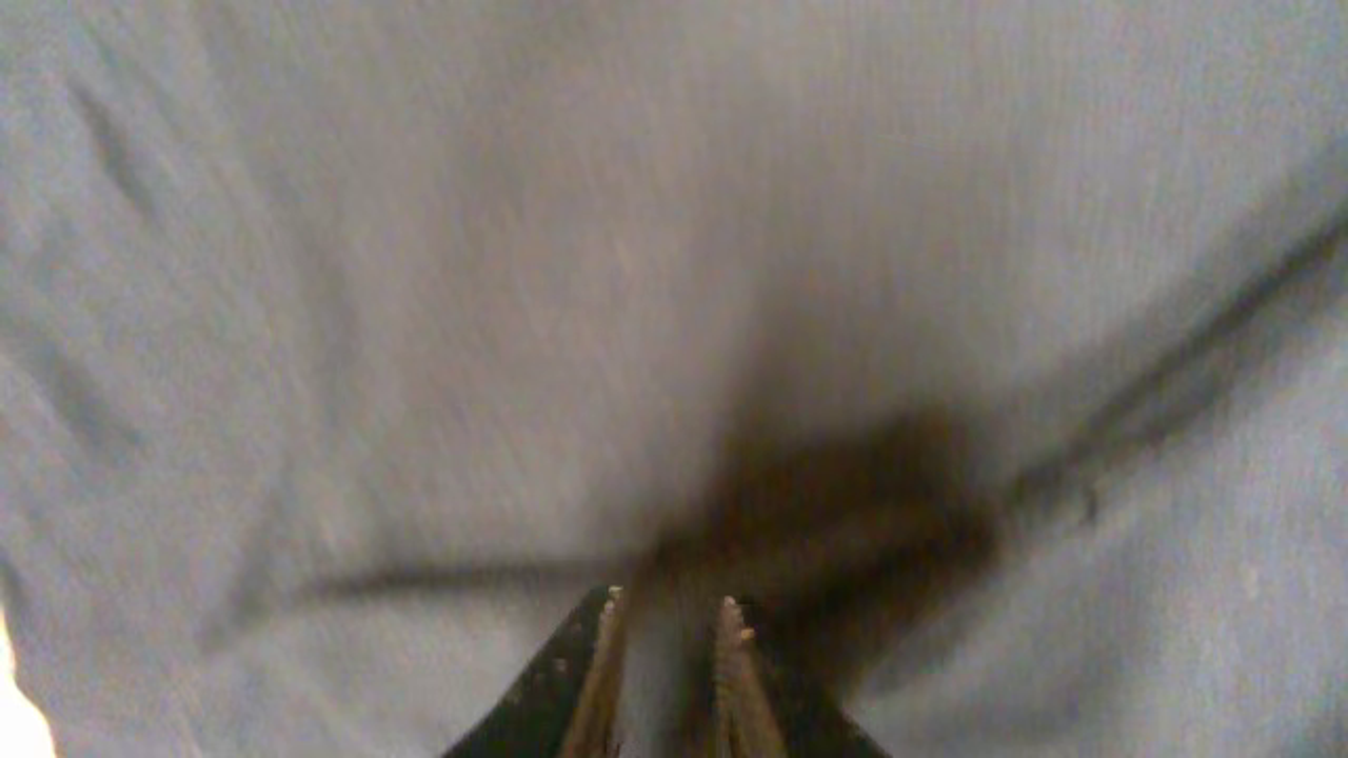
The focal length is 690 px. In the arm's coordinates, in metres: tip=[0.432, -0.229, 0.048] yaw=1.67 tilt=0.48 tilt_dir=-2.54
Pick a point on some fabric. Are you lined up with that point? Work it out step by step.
Fabric: pixel (443, 251)
Going straight down, the gripper lands at: (729, 535)
Error right in the picture ≈ -0.065 m
Error up in the picture ≈ 0.060 m
Picture right, in the arm's axes = (cos(yaw), sin(yaw)) = (cos(1.67), sin(1.67)) = (-0.099, 0.995)
Picture up, in the arm's axes = (-sin(yaw), cos(yaw)) = (-0.995, -0.099)
Move = error right * picture right + error up * picture up = -0.065 * (-0.099, 0.995) + 0.060 * (-0.995, -0.099) = (-0.053, -0.071) m
Goal = tip + move = (0.432, -0.229) + (-0.053, -0.071) = (0.379, -0.300) m
Length of the move = sqrt((-0.053)^2 + (-0.071)^2) = 0.089 m
Lined up (within 0.02 m)? 0.089 >= 0.02, so no
